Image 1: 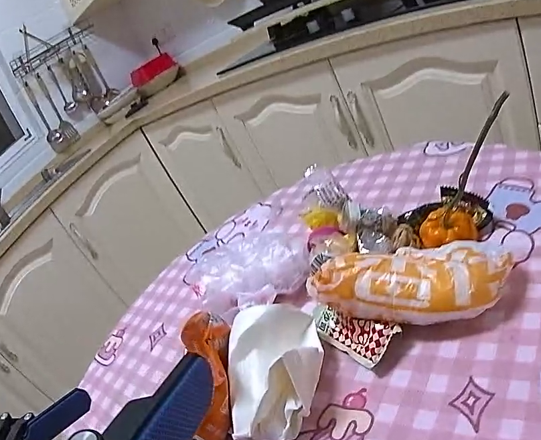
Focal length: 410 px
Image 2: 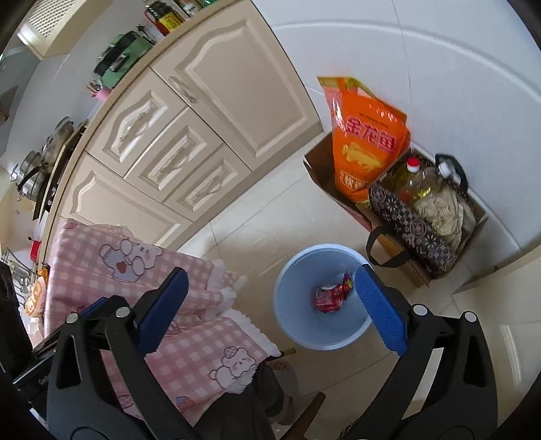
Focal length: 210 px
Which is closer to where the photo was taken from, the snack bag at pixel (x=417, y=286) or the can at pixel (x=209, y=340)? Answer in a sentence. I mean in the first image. The nearer to the camera, of the snack bag at pixel (x=417, y=286) and the can at pixel (x=209, y=340), is the snack bag.
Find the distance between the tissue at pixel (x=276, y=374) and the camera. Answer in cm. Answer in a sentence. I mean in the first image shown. The distance between the lens and the tissue at pixel (x=276, y=374) is 23.3 cm.
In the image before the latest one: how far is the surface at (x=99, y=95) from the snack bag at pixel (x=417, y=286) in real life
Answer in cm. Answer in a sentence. The distance from the snack bag at pixel (x=417, y=286) to the surface at (x=99, y=95) is 198.3 cm.
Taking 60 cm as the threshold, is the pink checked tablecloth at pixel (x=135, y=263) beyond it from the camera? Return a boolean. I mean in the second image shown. false
